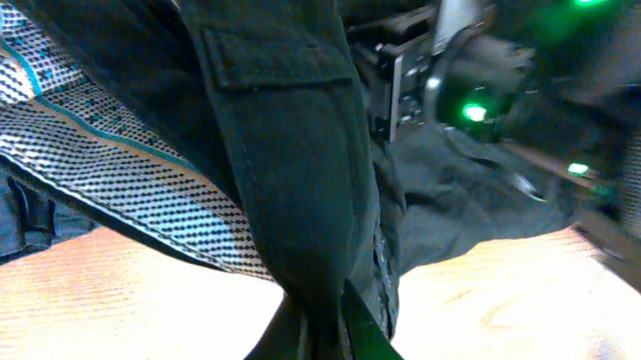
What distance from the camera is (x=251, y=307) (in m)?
0.314

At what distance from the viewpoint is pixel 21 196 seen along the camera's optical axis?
230 mm

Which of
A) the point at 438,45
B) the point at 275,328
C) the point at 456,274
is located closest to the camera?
the point at 275,328

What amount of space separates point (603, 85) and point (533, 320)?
359 mm

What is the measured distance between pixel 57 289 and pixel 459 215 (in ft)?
1.252

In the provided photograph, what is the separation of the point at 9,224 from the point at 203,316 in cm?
16.6

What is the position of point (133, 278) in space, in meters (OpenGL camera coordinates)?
(-0.170, -0.088, -0.289)

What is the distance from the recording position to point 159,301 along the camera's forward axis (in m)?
0.297

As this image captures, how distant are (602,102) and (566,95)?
1.3cm

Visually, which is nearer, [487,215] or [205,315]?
[205,315]

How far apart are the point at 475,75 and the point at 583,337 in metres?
0.416

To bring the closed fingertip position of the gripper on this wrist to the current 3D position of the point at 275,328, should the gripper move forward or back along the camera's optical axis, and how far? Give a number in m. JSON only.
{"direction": "back", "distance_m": 0.031}

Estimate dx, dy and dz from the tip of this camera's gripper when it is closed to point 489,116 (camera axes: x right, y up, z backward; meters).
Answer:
(0.090, 0.068, -0.079)

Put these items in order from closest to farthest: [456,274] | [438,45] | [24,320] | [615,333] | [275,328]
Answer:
[275,328]
[438,45]
[24,320]
[456,274]
[615,333]

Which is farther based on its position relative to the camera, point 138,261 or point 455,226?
point 455,226

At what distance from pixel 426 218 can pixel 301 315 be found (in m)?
0.285

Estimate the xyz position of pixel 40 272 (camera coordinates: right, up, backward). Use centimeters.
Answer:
(-24.0, -7.8, -27.4)

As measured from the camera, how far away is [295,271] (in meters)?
0.089

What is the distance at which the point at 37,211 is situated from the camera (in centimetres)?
24.4

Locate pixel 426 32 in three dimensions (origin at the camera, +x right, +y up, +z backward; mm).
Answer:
(58, 84, -183)

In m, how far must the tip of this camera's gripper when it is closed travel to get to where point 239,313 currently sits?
0.251

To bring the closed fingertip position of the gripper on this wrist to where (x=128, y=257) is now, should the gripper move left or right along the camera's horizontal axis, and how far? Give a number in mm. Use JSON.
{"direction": "left", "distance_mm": 171}

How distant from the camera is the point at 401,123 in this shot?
21.4cm

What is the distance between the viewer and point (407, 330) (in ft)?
1.159

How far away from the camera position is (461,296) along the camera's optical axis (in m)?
0.359

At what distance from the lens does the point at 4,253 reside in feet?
0.735

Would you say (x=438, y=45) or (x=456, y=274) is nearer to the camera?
(x=438, y=45)
